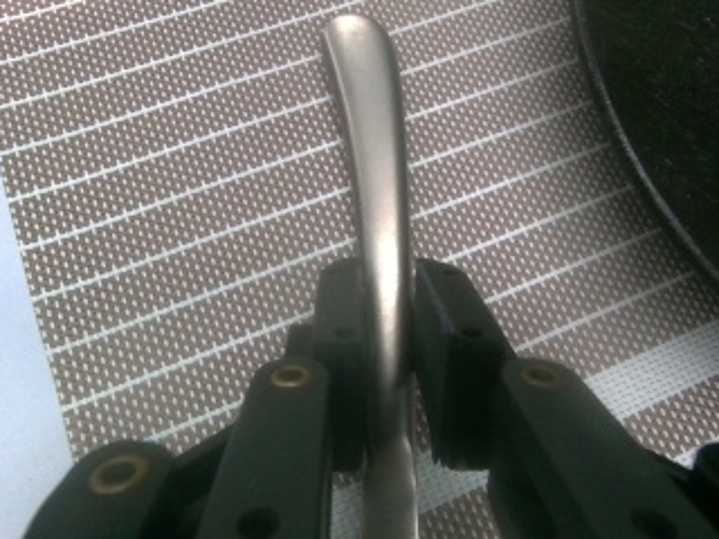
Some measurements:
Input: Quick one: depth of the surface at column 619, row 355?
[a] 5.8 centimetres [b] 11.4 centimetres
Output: b
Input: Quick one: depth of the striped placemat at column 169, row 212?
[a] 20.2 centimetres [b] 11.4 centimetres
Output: b
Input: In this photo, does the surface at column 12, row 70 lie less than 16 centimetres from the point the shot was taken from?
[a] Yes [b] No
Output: a
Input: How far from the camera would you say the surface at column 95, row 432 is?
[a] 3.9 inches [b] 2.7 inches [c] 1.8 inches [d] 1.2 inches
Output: a
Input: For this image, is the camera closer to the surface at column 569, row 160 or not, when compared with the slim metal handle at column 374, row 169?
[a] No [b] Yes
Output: a
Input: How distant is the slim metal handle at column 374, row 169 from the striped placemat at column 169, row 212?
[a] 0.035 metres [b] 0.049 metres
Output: b
